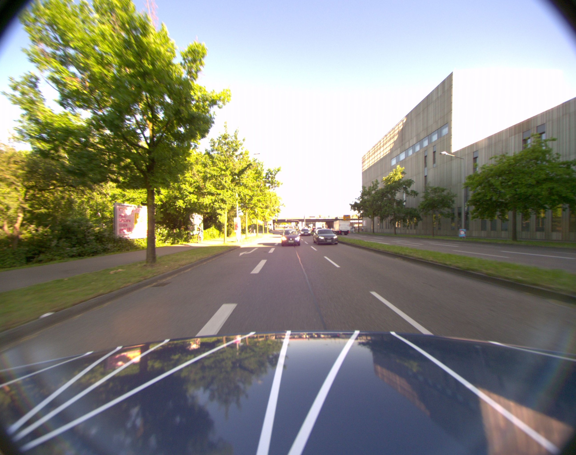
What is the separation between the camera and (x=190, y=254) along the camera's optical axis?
506 inches

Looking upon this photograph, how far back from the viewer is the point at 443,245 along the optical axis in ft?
56.5

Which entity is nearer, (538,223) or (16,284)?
(16,284)

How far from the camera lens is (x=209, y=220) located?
3974 cm

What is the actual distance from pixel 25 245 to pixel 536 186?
33502mm

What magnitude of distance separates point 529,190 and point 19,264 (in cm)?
3787

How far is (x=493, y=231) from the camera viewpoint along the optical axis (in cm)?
2682

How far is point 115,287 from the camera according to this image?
5.74 metres

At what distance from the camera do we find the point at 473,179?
20.1 meters

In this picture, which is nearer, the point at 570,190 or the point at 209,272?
the point at 209,272

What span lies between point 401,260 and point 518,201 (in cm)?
1851

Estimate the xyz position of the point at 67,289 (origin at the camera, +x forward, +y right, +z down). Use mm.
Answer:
(5676, -6235, 1680)

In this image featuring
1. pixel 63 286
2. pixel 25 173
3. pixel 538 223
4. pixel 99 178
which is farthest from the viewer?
pixel 538 223

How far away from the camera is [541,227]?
2180 centimetres

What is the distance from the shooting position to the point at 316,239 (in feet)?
61.3

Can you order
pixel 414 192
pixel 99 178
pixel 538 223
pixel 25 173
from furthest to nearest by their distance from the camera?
1. pixel 414 192
2. pixel 538 223
3. pixel 25 173
4. pixel 99 178

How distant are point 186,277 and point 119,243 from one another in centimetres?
1194

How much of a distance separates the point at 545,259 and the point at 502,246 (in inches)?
398

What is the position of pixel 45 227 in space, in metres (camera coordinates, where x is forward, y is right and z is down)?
(11.45, -13.78, -0.11)

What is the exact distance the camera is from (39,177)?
957cm

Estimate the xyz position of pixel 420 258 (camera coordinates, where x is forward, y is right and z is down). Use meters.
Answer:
(8.45, 5.47, 1.18)

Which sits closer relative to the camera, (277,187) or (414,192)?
(277,187)

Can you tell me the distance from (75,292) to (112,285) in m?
0.75
